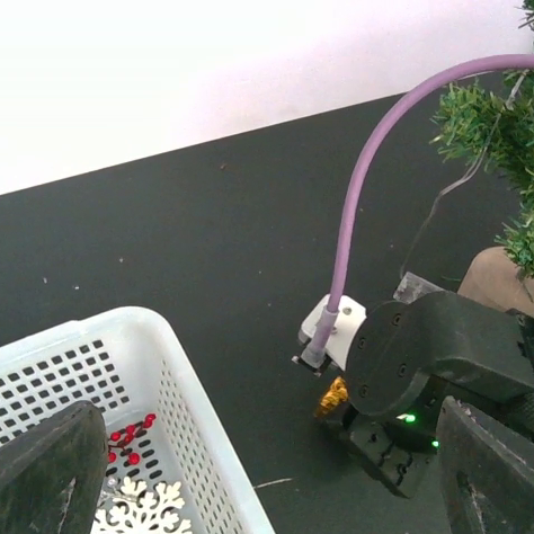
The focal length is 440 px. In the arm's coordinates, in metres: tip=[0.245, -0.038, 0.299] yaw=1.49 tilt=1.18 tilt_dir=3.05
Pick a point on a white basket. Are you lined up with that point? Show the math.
White basket: at (119, 359)
Spot straight below the gripper: below the picture
Offset right in the picture ≈ -0.121 m
Offset up in the picture ≈ 0.146 m
Picture right, in the arm's axes = (cos(yaw), sin(yaw)) = (cos(1.49), sin(1.49)) = (0.081, 0.997)
Picture up, in the arm's axes = (-sin(yaw), cos(yaw)) = (-0.997, 0.081)
Move = offset right × picture right + offset up × picture up = -0.121 × (0.081, 0.997) + 0.146 × (-0.997, 0.081) = (-0.155, -0.109) m
Goal = tip + move = (0.245, -0.038) + (-0.155, -0.109) = (0.090, -0.147) m
Length of the move = √((-0.155)² + (-0.109)²) = 0.189 m
Lined up (within 0.02 m)? 0.189 ≥ 0.02, so no
